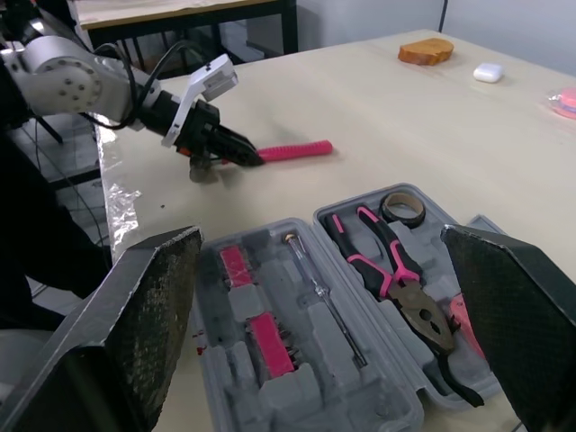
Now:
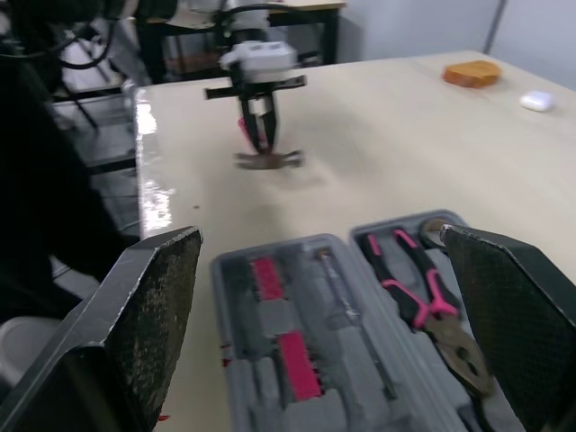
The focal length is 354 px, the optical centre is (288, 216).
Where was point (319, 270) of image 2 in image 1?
[286, 253]
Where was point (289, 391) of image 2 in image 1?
[264, 370]
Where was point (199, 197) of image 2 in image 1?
[163, 196]
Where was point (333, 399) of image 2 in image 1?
[306, 372]
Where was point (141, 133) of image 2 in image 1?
[102, 141]
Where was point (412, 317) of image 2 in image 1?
[377, 287]
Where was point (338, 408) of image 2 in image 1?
[312, 380]
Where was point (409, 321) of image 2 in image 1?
[374, 291]
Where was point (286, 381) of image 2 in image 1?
[260, 361]
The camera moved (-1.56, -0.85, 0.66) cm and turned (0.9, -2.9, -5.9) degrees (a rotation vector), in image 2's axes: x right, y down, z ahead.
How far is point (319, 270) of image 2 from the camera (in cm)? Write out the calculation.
Same point in image 1: (286, 253)
Lens distortion: small
With the camera's turn undone = (286, 253) rotated by (-0.9, 2.9, 5.9) degrees = (300, 259)
Disparity in x = 300 - 319 = -19 px
Pixels from centre = 300 - 288 = 12 px
Depth = (focal length * move right - pixels from centre * move ahead) / disparity = (354 * (-1.56) - 12 * 0.66) / (-19) = (-552.24 - 7.92) / (-19) = -560.16 / (-19) = 29.5 cm
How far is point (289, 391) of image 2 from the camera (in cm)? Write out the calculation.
Same point in image 1: (264, 370)
Lens distortion: small
With the camera's turn undone = (264, 370) rotated by (-0.9, 2.9, 5.9) degrees = (266, 374)
Disparity in x = 266 - 289 = -23 px
Pixels from centre = 266 - 288 = -22 px
Depth = (focal length * move right - pixels from centre * move ahead) / disparity = (354 * (-1.56) - (-22) * 0.66) / (-23) = (-552.24 - (-14.52)) / (-23) = -537.72 / (-23) = 23.4 cm
